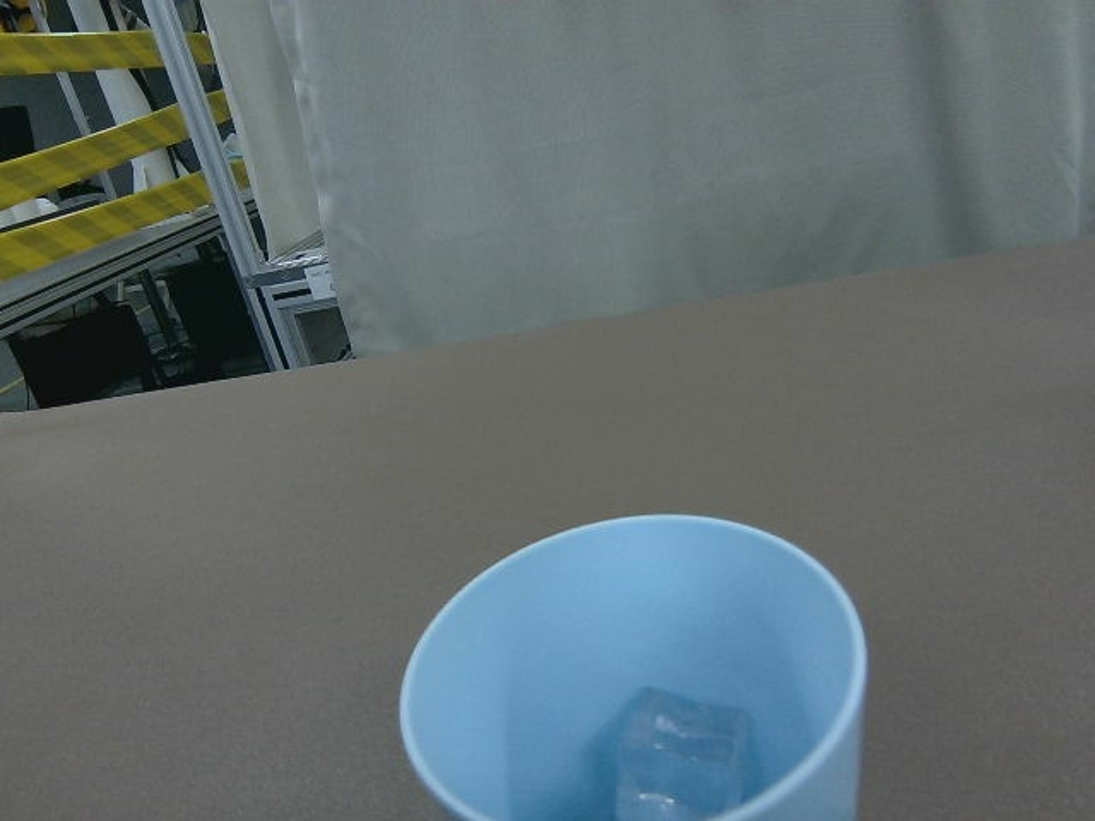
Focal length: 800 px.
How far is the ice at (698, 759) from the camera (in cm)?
16.4
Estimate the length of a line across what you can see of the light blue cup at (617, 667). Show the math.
Actual span ~ 8.0 cm
Edges: (408, 667), (866, 667)
Apparent span = 866 - 408 = 458 px
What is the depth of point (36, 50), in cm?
165.3
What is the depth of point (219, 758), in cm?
24.8
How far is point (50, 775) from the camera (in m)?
0.255
